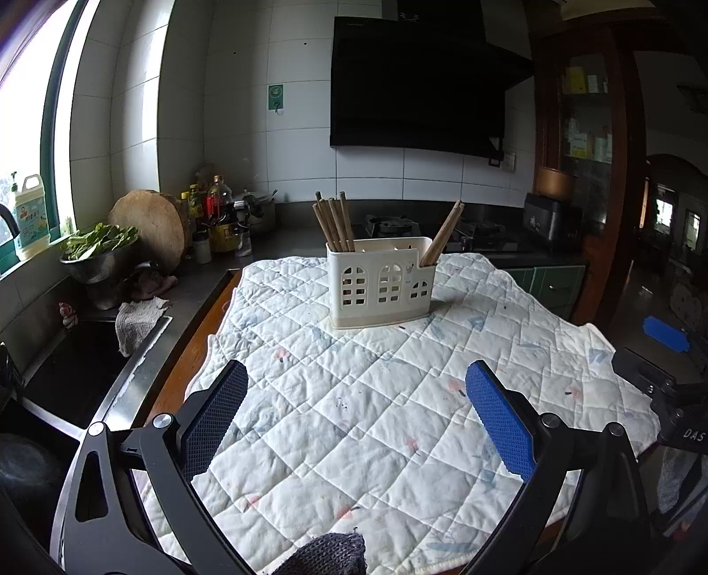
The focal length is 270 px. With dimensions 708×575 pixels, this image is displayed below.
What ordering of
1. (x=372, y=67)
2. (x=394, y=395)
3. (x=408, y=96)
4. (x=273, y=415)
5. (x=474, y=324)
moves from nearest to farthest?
(x=273, y=415), (x=394, y=395), (x=474, y=324), (x=372, y=67), (x=408, y=96)

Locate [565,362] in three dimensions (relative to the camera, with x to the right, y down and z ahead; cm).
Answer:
(36.6, 13.4, 36.3)

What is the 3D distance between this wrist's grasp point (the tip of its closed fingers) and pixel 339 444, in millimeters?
202

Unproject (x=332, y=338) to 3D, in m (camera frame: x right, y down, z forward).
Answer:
(-0.042, 0.089, 0.460)

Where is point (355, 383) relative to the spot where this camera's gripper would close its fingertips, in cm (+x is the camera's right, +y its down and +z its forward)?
(-0.2, 10.1, 23.2)

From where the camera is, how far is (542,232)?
1.049m

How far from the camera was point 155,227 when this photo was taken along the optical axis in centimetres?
65.0

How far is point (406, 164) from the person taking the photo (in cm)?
123.3

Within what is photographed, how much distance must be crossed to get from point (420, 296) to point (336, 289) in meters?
0.158

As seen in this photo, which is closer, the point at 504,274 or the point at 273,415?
the point at 273,415

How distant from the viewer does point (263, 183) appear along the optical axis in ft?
3.902

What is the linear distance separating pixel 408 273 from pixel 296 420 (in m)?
0.296

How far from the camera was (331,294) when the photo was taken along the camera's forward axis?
1.511 ft

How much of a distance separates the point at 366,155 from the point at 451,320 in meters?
0.983

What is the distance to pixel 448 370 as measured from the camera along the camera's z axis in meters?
0.380

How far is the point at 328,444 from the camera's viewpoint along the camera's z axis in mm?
270

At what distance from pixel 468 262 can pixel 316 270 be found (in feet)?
1.477

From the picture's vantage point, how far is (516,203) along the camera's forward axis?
137.4 centimetres

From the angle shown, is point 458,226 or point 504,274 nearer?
point 504,274

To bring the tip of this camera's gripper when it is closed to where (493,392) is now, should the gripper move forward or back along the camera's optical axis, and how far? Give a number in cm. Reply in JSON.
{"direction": "back", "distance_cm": 4.5}

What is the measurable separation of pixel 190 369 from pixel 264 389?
15.0 cm

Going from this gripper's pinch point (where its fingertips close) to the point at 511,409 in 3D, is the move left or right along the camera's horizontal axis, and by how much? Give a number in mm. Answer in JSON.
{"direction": "right", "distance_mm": 51}

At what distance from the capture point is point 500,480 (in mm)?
208

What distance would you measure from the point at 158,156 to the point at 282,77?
686mm

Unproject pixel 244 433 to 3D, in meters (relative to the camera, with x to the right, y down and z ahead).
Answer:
(-0.135, 0.178, 0.275)

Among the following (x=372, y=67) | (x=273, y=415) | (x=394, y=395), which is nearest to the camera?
(x=273, y=415)
